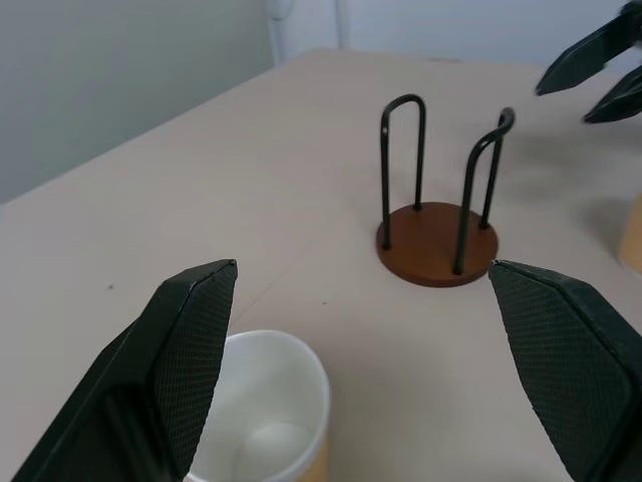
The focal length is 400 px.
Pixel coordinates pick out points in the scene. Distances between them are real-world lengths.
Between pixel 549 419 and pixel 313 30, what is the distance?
984 millimetres

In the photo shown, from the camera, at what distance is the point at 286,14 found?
36.02 inches

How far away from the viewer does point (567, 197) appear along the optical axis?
0.366 m

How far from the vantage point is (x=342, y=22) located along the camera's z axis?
0.877m

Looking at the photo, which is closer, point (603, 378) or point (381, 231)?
point (603, 378)

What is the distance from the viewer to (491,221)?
1.175 ft

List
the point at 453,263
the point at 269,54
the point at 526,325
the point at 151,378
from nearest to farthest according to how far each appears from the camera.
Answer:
1. the point at 151,378
2. the point at 526,325
3. the point at 453,263
4. the point at 269,54

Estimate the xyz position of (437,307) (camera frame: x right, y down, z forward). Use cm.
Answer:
(8.9, 4.9, 30.1)

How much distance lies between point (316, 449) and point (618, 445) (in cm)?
12.9

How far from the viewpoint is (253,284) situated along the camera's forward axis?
348mm

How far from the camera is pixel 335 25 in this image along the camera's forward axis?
87.9cm

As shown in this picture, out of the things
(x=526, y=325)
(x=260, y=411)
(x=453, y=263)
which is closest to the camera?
(x=526, y=325)

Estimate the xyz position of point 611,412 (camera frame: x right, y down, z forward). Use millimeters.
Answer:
(46, 27, 62)

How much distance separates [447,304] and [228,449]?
7.21 inches

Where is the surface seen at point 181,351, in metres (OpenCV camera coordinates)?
(-0.024, 0.019, 0.068)

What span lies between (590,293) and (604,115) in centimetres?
28.5

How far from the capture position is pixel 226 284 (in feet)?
0.310

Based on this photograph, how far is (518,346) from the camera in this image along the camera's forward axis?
0.298 ft

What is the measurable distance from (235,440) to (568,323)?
212 mm

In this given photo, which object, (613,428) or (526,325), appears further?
(526,325)

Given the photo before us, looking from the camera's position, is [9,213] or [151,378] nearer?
[151,378]

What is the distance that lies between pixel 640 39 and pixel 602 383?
1.061 ft

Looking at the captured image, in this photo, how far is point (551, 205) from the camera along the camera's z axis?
36.1 centimetres
